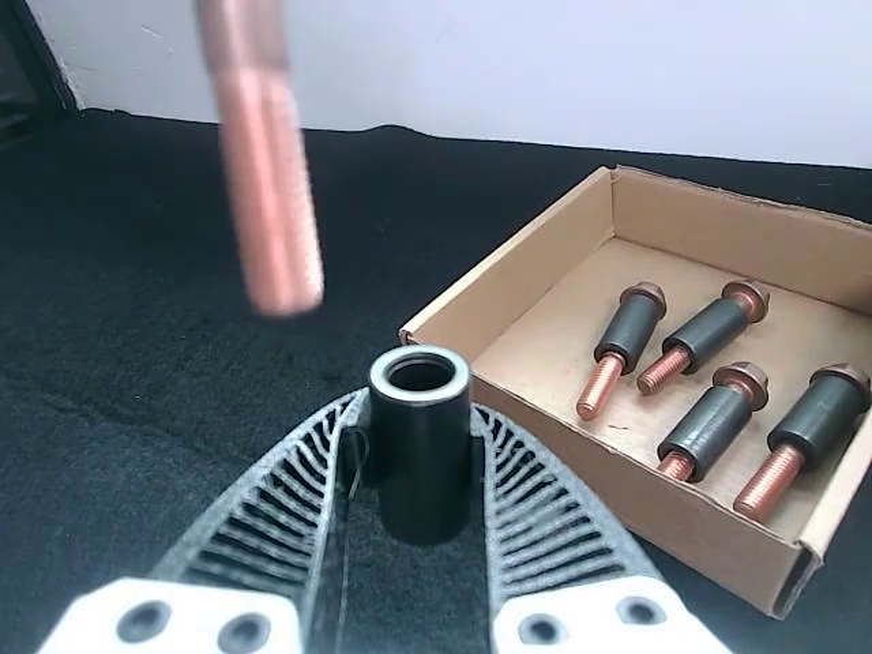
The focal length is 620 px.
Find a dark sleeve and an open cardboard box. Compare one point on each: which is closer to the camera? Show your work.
Dark sleeve: at (420, 451), depth ≈ 11.4 cm
Open cardboard box: at (504, 273), depth ≈ 27.3 cm
Comparison: 11.4 < 27.3
Closer: dark sleeve
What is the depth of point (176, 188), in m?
0.467
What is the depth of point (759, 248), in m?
0.275
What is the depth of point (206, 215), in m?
0.426
